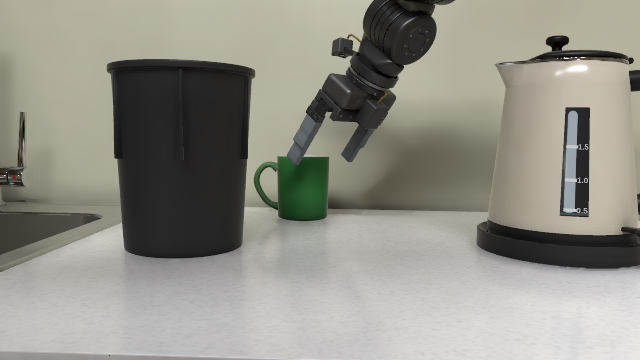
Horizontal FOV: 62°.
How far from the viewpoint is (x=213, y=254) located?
567 mm

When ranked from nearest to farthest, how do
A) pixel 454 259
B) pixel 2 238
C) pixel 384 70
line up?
pixel 454 259 → pixel 384 70 → pixel 2 238

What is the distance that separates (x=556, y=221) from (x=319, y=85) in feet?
1.589

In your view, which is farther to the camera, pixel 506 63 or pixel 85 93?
pixel 85 93

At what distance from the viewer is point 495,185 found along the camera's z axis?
61.3 centimetres

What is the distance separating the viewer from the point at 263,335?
34.8 centimetres

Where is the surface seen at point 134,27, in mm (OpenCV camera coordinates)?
(-317, -261, 918)

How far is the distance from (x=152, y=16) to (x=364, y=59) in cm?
42.3

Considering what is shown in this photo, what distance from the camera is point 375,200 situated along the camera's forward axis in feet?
3.043

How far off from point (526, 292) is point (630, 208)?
190 millimetres

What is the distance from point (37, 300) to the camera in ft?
1.353

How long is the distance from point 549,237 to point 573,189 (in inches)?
2.13

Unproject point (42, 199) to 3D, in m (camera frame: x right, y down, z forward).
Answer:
(-0.492, 0.035, 0.951)

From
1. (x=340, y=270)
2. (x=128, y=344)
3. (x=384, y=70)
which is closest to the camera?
(x=128, y=344)

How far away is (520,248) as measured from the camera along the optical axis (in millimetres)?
558

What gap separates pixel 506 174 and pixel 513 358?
309mm

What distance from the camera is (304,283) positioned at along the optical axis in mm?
469

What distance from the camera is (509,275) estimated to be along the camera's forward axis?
1.661ft

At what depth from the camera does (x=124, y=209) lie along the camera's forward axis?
0.570m

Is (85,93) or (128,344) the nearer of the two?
(128,344)

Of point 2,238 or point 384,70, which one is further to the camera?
point 2,238

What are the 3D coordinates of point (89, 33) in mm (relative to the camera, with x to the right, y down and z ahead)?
(-396, -252, 922)

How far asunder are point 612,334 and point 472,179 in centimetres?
57.2
